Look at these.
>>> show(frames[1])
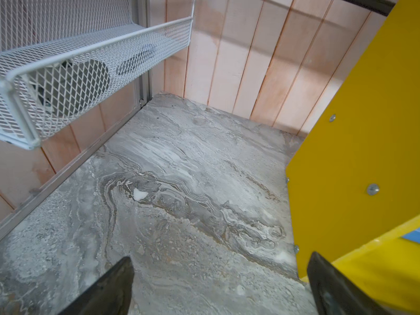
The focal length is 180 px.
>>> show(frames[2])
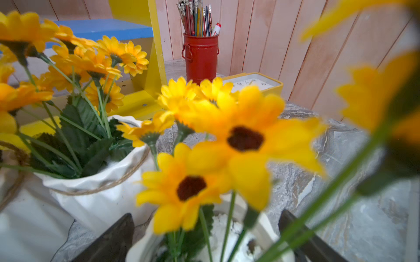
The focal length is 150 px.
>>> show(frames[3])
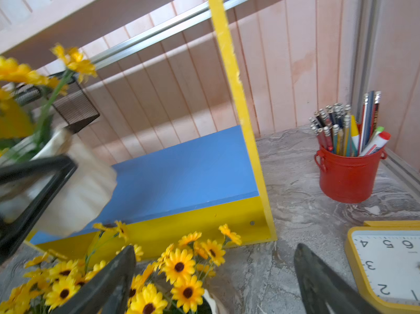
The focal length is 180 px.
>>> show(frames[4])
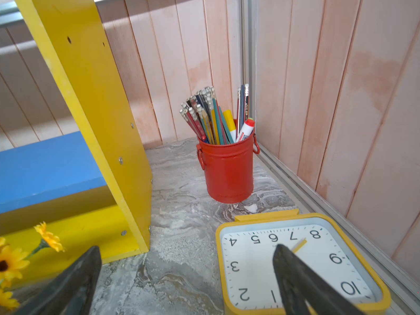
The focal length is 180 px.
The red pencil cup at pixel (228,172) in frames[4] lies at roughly 300 millimeters from the camera.
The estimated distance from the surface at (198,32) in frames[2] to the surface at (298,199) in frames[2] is 367 millimeters.
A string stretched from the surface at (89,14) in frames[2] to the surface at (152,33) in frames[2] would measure 358 millimeters.
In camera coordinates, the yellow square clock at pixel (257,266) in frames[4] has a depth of 214 millimeters.
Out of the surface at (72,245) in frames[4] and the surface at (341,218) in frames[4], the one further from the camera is the surface at (341,218) in frames[4].
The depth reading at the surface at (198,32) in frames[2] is 347 millimeters.
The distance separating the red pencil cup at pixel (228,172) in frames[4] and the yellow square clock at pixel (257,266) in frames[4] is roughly 131 millimeters.
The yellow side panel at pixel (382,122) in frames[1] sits 162 millimeters from the camera.
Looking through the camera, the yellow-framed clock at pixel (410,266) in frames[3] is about 229 millimeters away.
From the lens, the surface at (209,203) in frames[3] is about 294 millimeters away.
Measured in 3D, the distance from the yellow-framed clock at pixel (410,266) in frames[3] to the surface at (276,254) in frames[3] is 179 millimeters.
